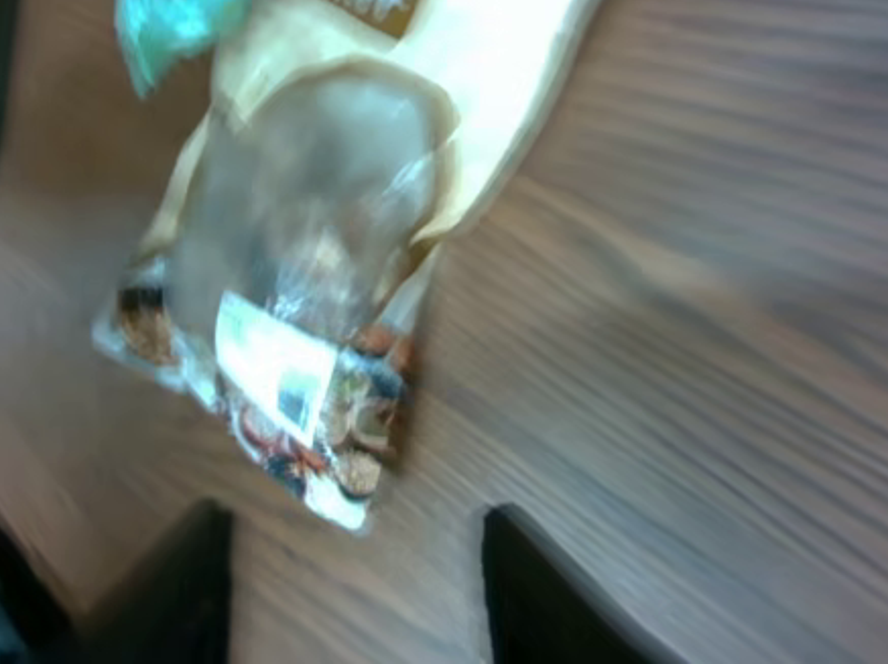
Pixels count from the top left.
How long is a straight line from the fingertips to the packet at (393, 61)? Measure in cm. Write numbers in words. fifteen centimetres
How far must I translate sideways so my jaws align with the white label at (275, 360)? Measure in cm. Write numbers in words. three centimetres to the left
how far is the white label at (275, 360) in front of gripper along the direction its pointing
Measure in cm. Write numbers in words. twelve centimetres
